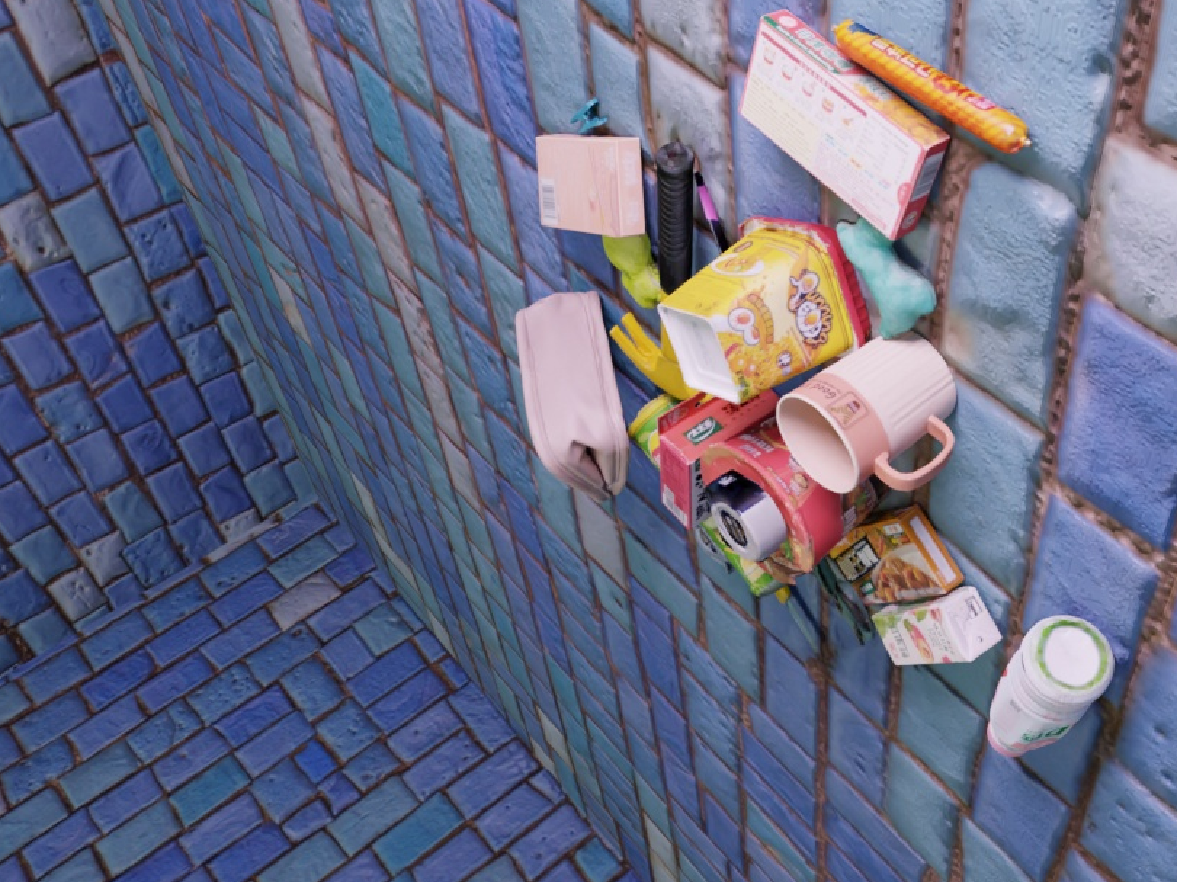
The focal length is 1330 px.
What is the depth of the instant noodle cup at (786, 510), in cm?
112.0
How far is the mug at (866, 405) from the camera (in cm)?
96.3
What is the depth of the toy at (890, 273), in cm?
92.4
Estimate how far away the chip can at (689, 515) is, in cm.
132.1
